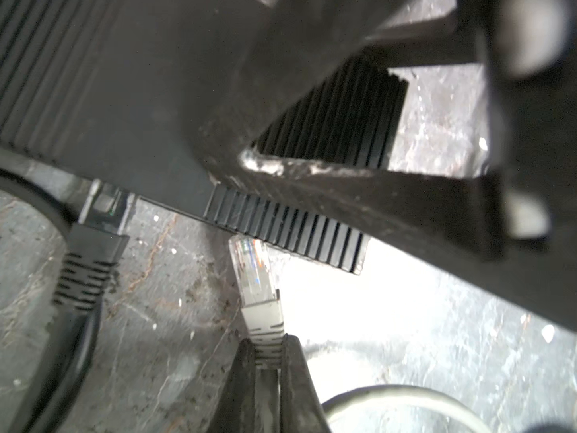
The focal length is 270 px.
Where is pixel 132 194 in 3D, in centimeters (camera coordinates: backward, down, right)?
(-7.2, -0.6, -4.4)

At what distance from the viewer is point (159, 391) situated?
0.302ft

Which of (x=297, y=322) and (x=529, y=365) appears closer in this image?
(x=297, y=322)

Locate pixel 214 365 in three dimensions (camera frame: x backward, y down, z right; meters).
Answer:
(-0.098, 0.051, -0.027)

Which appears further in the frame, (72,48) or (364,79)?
(364,79)

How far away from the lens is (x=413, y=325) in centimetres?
12.6

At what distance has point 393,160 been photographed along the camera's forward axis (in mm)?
125

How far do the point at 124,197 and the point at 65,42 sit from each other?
0.04 m

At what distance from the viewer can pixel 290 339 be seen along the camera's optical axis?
0.09 meters

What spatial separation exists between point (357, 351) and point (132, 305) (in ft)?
0.29

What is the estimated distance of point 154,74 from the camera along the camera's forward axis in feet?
0.25

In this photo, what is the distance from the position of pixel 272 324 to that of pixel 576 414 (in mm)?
179

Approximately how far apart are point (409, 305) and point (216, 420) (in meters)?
0.09

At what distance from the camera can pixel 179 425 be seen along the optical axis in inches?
3.71

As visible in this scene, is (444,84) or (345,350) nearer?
(345,350)

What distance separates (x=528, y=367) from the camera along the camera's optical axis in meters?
0.15

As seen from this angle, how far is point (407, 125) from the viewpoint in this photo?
0.420 ft
